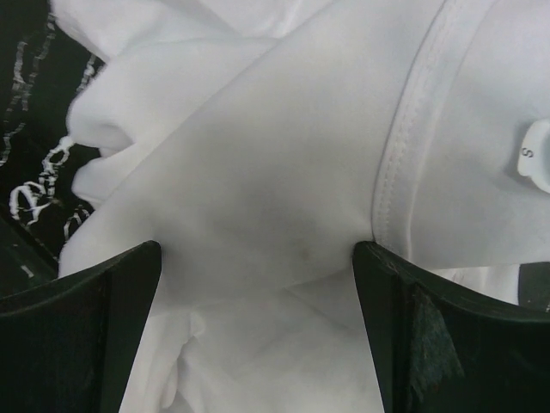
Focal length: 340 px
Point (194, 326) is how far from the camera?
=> 18.2 cm from the camera.
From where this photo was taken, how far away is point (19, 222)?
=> It's roughly 24.0 cm from the lens.
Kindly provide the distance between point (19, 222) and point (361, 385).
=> Around 25.1 cm.
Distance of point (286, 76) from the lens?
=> Its depth is about 11.8 cm.
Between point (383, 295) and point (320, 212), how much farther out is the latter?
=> Estimated 2.0 cm.
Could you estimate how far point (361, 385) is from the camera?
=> I'd say 17.1 cm.
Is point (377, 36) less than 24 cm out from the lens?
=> yes
